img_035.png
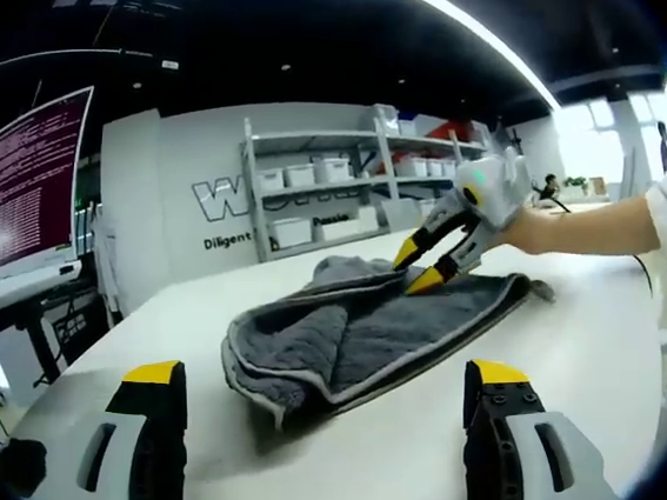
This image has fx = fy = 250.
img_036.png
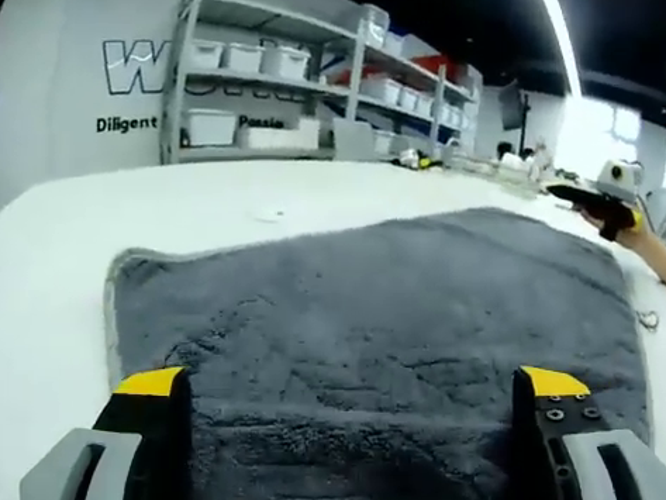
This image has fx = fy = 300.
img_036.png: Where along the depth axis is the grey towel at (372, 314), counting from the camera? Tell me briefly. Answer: That's 0.18 m.
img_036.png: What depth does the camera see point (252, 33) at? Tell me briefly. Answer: It's 2.14 m away.
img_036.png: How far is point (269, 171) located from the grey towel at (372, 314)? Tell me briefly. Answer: It comes to 0.62 m.
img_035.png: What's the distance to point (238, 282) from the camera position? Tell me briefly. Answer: Approximately 0.68 m.
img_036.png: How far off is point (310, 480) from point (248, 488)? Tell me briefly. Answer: Straight line: 0.02 m.
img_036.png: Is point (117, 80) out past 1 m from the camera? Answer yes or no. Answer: Yes.
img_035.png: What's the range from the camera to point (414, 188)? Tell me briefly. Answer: Maybe 3.76 m.
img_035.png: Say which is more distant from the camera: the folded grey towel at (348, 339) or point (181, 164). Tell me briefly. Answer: Looks like point (181, 164).
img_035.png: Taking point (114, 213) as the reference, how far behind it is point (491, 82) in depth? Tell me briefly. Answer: 1.08 m, approximately.
